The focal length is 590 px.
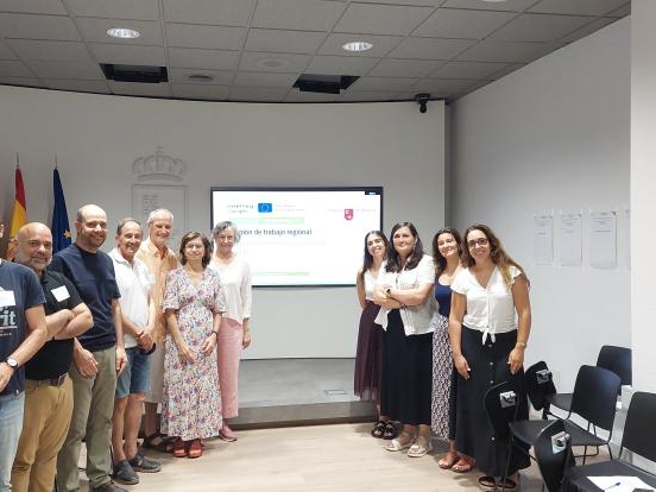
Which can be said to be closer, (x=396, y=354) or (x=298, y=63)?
(x=396, y=354)

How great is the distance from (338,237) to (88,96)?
9.35 ft

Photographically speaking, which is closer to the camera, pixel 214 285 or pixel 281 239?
pixel 214 285

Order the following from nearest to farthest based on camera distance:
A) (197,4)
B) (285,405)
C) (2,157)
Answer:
(197,4), (285,405), (2,157)

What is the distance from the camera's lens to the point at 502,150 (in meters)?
5.56

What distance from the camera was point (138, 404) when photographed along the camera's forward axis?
3553 mm

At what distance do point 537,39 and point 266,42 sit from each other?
199 centimetres

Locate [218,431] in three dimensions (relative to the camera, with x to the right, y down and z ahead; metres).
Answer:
(-0.73, 1.24, 3.92)

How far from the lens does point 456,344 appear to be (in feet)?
11.5

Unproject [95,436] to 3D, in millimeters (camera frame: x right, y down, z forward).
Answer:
(-1238, 1016, 3118)

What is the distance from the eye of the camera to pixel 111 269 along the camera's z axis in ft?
9.79

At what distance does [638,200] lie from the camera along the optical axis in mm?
3092

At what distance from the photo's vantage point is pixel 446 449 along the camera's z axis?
4.10 meters

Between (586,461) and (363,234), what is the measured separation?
313cm

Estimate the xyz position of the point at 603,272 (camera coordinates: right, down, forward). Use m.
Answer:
(1.91, 0.19, 4.22)

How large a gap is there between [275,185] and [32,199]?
7.66 feet

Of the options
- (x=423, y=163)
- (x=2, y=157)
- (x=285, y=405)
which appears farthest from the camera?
(x=423, y=163)

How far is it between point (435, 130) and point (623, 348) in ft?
10.6

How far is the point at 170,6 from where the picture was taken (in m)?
3.67

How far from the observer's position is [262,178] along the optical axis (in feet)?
20.2

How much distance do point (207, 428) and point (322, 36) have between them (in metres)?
2.83

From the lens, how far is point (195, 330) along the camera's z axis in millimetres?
3747
